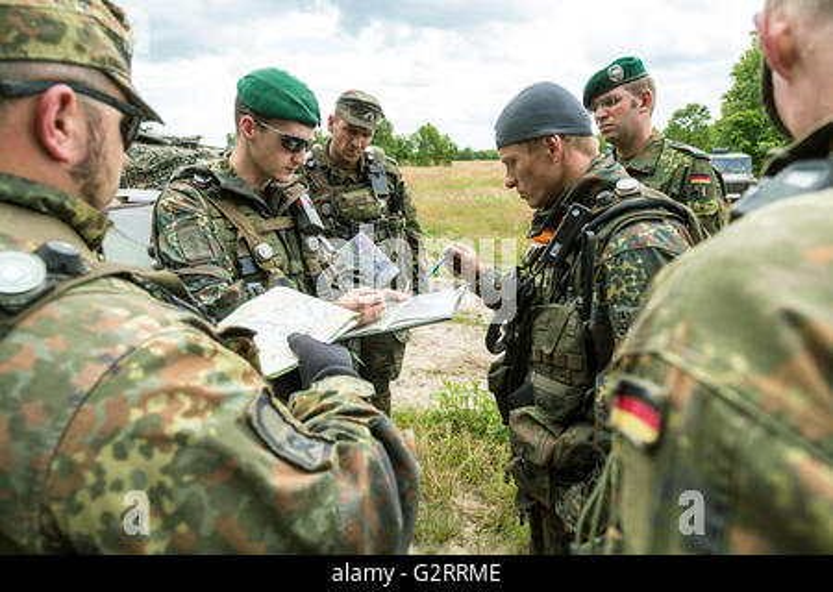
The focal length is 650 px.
[INFO] measured depth of the spot at pixel (545,178) (cm): 159
[INFO] farther from lens, the black knit cap seen at (541,115) or the spot at pixel (372,480): black knit cap seen at (541,115)
[INFO] distance from the black knit cap seen at (541,115) to the spot at pixel (658,345) (cm): 99
[INFO] nearest pick (the sunglasses seen at (287,139), the spot at pixel (658,345)): spot at pixel (658,345)
